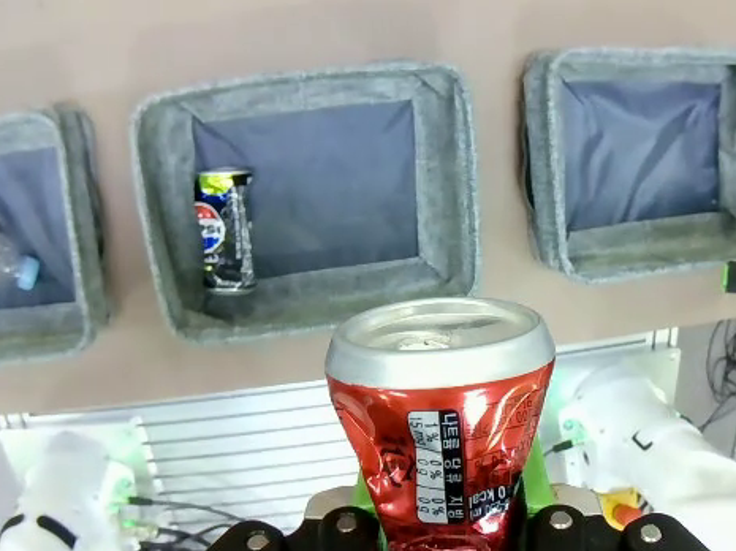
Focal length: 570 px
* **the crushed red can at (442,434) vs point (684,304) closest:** the crushed red can at (442,434)
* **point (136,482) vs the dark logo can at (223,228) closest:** the dark logo can at (223,228)
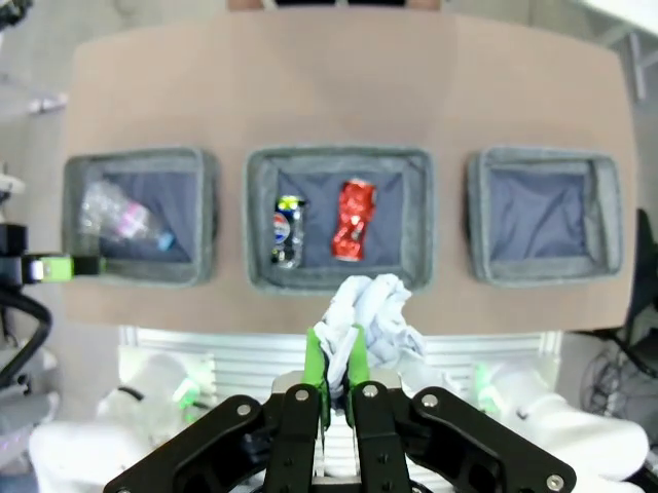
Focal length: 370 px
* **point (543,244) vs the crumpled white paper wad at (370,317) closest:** the crumpled white paper wad at (370,317)
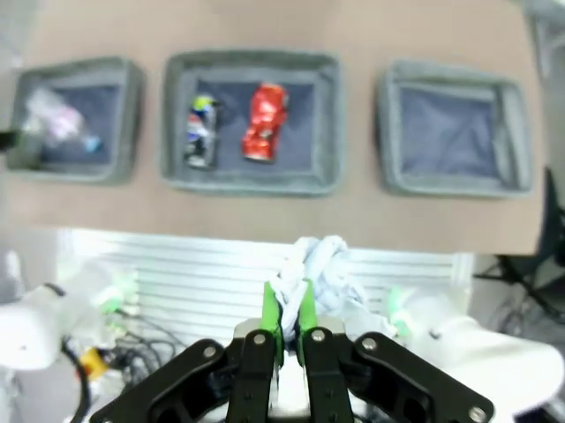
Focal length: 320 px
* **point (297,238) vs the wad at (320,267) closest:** the wad at (320,267)
